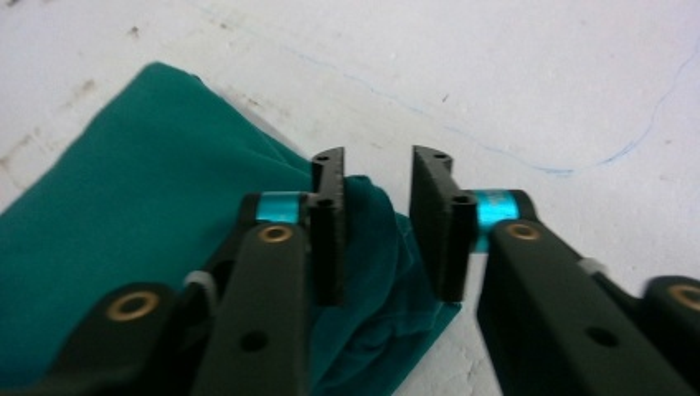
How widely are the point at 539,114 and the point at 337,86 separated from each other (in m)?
0.096

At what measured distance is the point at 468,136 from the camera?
0.157 meters

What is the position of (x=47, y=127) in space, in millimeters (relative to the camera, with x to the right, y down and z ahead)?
(-194, -45, 228)

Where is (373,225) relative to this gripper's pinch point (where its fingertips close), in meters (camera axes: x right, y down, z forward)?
(-0.001, 0.002, 0.002)

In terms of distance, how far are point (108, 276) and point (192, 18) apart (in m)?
0.179

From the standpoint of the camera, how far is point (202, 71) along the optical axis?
21.7 centimetres

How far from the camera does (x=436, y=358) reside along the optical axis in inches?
4.82

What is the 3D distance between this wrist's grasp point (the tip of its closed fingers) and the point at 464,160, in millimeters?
61

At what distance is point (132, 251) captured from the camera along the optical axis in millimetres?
155

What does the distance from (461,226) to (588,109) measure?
109 millimetres

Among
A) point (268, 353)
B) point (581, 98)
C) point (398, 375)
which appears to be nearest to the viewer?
point (268, 353)

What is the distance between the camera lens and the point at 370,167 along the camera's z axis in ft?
0.531

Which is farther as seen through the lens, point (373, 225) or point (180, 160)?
point (180, 160)

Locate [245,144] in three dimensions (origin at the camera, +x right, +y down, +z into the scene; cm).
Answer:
(-4.9, -2.5, 17.0)

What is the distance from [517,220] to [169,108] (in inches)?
6.81

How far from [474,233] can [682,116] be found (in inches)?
4.84

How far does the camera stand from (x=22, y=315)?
5.99 inches

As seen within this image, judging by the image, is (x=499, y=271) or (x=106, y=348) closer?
(x=106, y=348)

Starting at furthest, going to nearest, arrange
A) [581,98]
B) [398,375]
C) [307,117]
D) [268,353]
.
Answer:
[307,117] > [581,98] > [398,375] > [268,353]

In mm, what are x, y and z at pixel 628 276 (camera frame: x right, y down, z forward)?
(95, 27, 121)

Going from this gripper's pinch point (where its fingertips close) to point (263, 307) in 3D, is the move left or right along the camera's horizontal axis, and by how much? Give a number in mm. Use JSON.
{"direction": "left", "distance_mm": 22}

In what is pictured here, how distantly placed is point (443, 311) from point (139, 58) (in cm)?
24.6

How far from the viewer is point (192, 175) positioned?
16.6 centimetres

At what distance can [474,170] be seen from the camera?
150 millimetres

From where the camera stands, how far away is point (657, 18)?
0.161m

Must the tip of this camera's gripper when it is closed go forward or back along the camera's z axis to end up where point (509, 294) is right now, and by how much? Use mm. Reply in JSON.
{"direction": "back", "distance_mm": 47}
